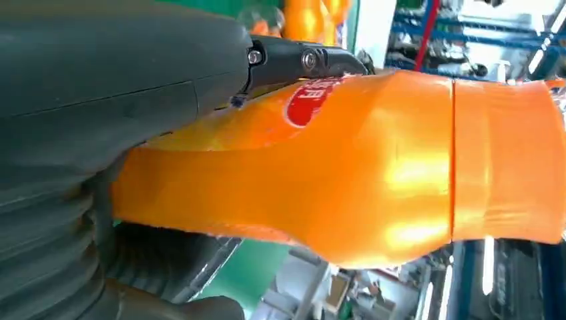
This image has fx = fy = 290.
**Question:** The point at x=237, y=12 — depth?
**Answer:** Roughly 0.343 metres from the viewpoint.

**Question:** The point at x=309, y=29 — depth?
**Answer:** Roughly 0.404 metres from the viewpoint.

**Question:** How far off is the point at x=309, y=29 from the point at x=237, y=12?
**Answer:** Just about 0.110 metres.

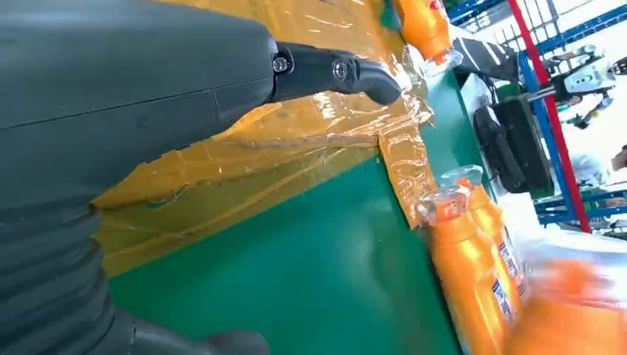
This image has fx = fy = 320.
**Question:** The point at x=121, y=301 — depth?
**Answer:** Roughly 0.145 metres from the viewpoint.

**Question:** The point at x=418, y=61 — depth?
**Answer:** Roughly 0.469 metres from the viewpoint.

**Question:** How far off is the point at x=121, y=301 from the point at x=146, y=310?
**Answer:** Just about 0.012 metres.

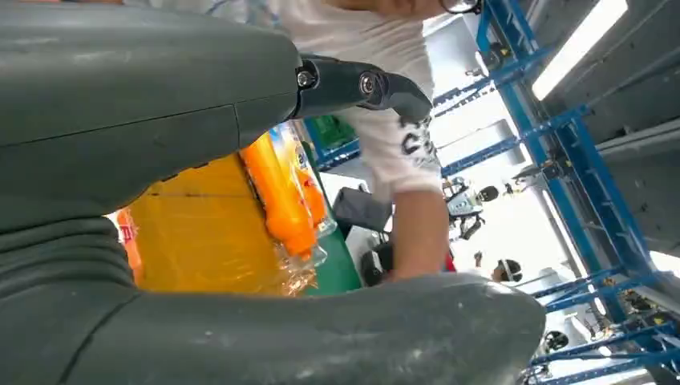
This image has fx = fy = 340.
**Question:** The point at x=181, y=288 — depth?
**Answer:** Roughly 0.311 metres from the viewpoint.

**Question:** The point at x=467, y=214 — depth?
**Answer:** Roughly 2.124 metres from the viewpoint.

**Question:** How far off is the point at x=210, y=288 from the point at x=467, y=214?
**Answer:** Just about 1.993 metres.

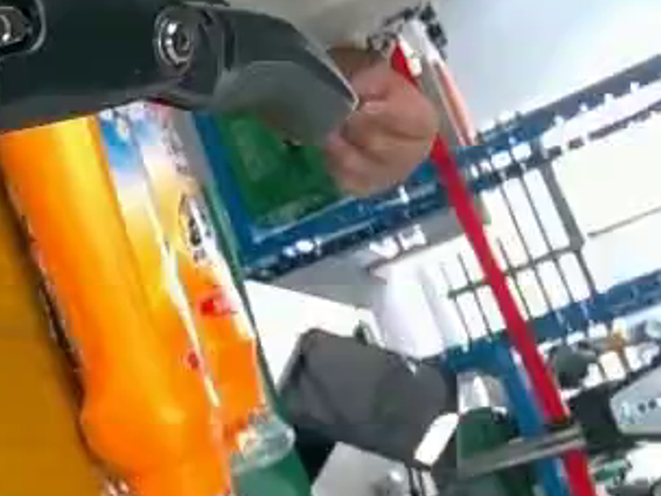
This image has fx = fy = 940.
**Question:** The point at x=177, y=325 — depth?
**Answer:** Roughly 0.388 metres from the viewpoint.

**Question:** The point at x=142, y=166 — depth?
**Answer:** Roughly 0.407 metres from the viewpoint.

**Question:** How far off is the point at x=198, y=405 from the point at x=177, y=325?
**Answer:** Just about 0.035 metres.

